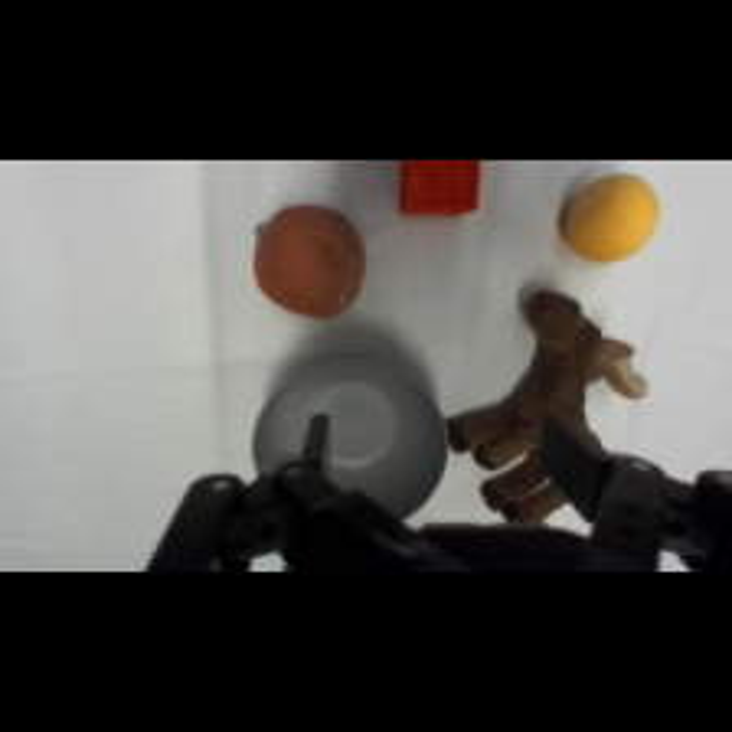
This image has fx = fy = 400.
| distance from camera to the grey bowl at pixel column 348, row 429 | 16.1 inches |
| pixel column 612, row 374 camera depth | 13.5 inches |
| the grey bowl at pixel column 348, row 429 to pixel column 403, row 348 dist | 4.0 inches |
| pixel column 276, row 432 compared to pixel column 338, row 285, nearer | pixel column 338, row 285 |
| lens-to-pixel column 178, row 256 distance | 14.3 inches |
